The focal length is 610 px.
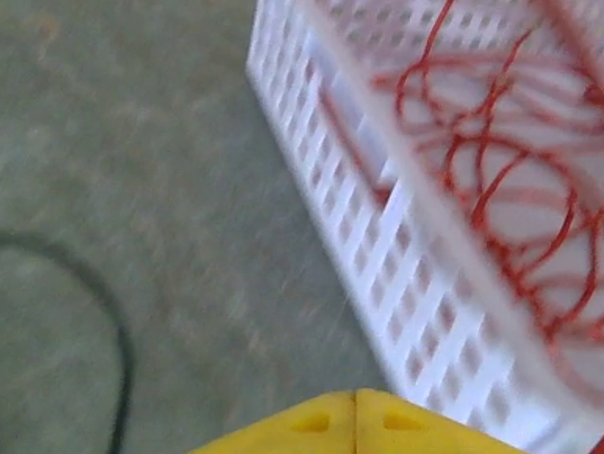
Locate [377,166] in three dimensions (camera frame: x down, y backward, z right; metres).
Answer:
(-0.019, -0.191, 0.024)

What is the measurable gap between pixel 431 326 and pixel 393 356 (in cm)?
3.2

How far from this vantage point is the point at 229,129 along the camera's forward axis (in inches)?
11.56

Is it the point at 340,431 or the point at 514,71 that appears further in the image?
the point at 514,71

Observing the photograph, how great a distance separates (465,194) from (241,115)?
0.382 ft

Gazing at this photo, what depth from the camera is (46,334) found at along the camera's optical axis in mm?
206

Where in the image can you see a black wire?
(125, 367)

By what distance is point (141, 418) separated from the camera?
195mm

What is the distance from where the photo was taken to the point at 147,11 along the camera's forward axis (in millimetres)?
342

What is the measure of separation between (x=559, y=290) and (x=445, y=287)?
12.5 centimetres

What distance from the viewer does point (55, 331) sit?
0.208 m

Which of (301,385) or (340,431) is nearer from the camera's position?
(340,431)

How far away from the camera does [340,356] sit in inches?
8.92

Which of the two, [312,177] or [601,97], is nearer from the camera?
[312,177]

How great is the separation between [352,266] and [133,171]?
0.101 meters

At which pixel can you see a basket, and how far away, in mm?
[368,226], 215 mm

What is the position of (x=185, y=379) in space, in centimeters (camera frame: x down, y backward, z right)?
(5.0, -20.7, -3.8)

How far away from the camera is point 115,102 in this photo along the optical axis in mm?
286

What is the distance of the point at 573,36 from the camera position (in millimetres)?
395
